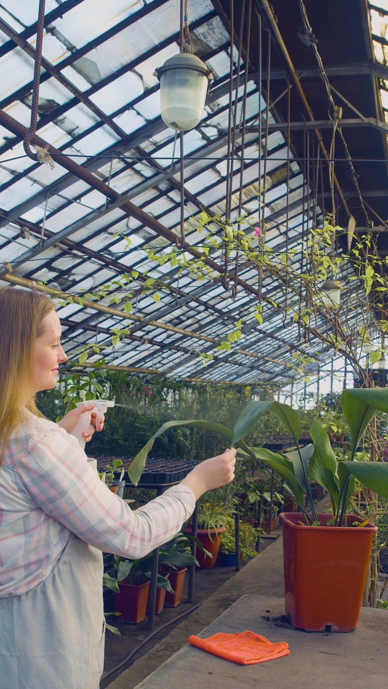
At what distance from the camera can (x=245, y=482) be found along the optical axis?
16.8 ft

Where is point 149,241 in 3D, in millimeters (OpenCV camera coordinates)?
(-701, -1635, 9431)

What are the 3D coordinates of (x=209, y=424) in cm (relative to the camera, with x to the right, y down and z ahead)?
(3, 17, 128)

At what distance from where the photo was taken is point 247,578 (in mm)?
3255

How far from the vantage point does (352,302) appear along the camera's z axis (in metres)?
3.31

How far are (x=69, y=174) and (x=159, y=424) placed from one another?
13.1ft

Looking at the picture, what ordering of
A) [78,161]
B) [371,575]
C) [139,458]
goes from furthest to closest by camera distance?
[78,161]
[371,575]
[139,458]

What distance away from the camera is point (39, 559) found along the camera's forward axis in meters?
0.89

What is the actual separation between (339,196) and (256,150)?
128 cm

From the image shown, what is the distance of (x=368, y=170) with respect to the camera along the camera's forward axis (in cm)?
768

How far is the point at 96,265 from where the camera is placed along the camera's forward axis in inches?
381

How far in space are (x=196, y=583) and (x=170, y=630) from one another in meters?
0.94

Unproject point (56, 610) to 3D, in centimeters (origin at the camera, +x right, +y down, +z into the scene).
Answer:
(-21, 40, 88)

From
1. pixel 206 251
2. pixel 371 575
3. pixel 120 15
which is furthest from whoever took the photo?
pixel 120 15

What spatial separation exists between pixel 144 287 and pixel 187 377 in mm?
17404

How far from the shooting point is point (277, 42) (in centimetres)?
432

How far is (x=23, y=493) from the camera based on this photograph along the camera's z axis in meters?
0.88

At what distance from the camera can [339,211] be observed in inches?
357

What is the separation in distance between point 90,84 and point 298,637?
5678 millimetres

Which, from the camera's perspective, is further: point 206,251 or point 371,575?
point 206,251

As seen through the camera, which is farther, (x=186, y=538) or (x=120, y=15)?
(x=120, y=15)

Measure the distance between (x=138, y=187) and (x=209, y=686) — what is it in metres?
7.24

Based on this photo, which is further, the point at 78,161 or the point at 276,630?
the point at 78,161
